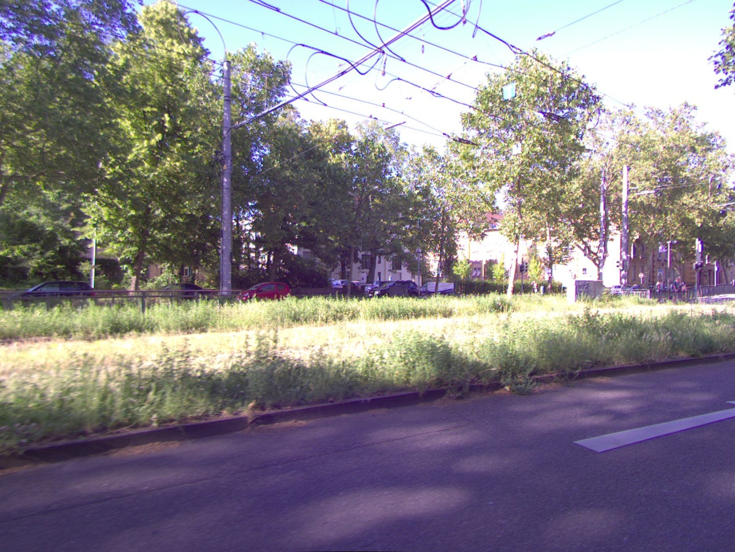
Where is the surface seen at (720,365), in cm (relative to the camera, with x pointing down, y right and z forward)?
(147, 606, 791)

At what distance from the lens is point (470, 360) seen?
608 centimetres

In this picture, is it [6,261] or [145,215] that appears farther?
[6,261]

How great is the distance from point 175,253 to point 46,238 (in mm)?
11322

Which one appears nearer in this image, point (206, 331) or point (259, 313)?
point (206, 331)

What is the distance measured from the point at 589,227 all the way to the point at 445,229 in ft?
78.3

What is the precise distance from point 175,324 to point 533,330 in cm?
802

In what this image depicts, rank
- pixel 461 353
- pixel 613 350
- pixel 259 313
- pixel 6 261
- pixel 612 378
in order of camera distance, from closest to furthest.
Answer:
1. pixel 461 353
2. pixel 612 378
3. pixel 613 350
4. pixel 259 313
5. pixel 6 261

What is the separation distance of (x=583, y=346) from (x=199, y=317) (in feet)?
29.3

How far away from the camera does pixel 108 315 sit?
9999mm

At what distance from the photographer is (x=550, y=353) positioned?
22.3 feet

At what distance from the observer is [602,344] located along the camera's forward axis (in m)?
7.67

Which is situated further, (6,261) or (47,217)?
(47,217)

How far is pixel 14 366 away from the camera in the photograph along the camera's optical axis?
6.09 m

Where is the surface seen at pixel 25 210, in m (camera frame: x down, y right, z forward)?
(-4.81, -26.05, 33.83)

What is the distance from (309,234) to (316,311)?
2404cm

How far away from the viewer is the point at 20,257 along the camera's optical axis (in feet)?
105

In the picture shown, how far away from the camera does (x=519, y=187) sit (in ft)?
77.2

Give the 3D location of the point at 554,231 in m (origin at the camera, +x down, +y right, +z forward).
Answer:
(-3.96, 17.31, 42.38)

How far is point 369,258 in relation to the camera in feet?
211

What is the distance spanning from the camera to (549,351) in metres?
6.67

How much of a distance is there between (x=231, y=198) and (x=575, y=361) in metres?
20.3

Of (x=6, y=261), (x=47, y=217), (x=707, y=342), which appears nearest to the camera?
(x=707, y=342)
